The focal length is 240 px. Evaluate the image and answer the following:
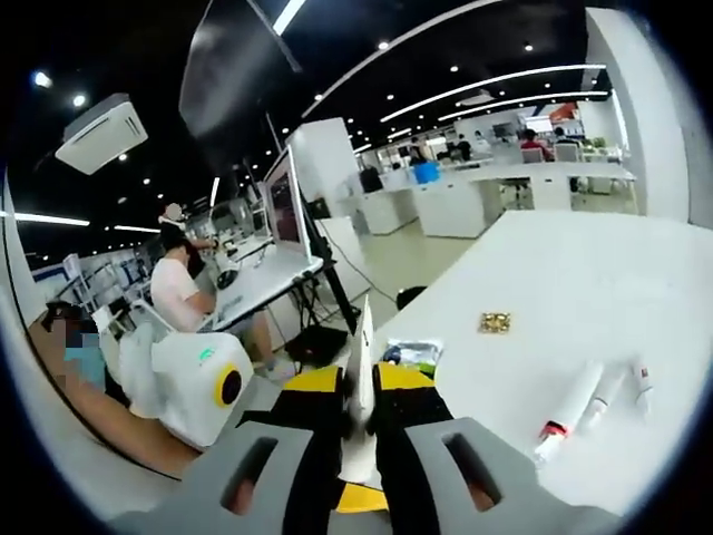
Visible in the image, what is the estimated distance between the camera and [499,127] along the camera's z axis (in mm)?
3937

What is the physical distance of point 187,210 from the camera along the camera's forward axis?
4234mm

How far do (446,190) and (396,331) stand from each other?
99.23 inches

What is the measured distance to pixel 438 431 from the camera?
0.051 metres

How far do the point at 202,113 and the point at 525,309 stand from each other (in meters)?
0.961

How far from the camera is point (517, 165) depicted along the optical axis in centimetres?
247.7

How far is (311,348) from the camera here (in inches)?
61.87

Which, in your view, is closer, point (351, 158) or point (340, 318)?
point (340, 318)

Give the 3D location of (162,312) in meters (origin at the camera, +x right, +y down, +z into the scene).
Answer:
(-1.149, 0.291, 1.001)

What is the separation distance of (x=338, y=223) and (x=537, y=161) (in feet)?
10.787

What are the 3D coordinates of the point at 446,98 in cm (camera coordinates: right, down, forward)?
(209.1, -392.5, 435.0)

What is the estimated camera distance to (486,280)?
540 millimetres

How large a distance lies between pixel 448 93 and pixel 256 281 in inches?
219.02

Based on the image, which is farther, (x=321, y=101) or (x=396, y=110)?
(x=396, y=110)

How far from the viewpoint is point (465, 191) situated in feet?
7.943

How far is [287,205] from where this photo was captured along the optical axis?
0.489m

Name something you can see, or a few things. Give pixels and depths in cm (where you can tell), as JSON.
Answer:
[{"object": "red-capped tube", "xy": [568, 410]}, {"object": "small gold packet", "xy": [495, 322], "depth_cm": 39.8}]

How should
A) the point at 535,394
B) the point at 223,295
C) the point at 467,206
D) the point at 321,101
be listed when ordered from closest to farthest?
1. the point at 535,394
2. the point at 223,295
3. the point at 467,206
4. the point at 321,101
